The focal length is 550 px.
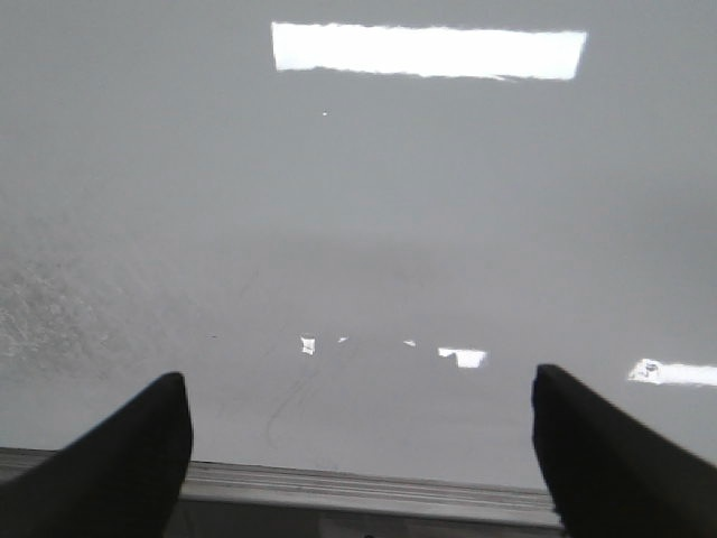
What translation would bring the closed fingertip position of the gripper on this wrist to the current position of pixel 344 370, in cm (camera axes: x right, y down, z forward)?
(-1.1, 3.2, 19.3)

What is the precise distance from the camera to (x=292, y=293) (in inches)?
12.39

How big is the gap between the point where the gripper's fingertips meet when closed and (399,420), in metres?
0.200

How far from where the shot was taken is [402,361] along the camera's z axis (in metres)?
0.310

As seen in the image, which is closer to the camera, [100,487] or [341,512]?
[100,487]

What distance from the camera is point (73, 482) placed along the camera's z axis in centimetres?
7.3

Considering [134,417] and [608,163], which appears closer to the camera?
[134,417]

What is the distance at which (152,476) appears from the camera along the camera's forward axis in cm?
9.0

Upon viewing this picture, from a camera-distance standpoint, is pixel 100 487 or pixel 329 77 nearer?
pixel 100 487

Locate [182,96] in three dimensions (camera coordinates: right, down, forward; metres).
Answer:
(-0.106, -0.094, 0.324)

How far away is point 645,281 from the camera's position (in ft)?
1.015

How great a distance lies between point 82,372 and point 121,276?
5.9cm

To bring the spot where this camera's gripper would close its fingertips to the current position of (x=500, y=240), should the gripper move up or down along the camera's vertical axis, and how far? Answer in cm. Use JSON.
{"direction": "up", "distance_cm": 4.1}

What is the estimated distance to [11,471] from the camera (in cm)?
30.8

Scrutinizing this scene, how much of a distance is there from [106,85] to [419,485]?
0.292 metres

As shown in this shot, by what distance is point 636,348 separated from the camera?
1.006 feet

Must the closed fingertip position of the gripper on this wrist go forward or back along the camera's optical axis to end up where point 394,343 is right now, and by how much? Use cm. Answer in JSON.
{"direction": "forward", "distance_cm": 19.4}

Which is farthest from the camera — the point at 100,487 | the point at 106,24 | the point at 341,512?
the point at 106,24

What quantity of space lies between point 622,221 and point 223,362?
240 mm

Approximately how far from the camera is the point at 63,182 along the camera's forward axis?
1.061 feet

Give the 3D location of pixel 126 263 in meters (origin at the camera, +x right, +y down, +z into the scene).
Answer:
(-0.137, 0.004, 0.319)

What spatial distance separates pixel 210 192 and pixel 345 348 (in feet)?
0.394

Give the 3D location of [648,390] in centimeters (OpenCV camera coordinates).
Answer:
(15.7, 7.3, 30.4)

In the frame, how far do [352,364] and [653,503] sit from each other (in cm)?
24.7

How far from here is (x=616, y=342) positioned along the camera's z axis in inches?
12.09

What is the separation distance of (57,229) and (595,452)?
32.2 cm

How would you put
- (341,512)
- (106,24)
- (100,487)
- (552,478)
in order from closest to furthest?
(100,487)
(552,478)
(341,512)
(106,24)
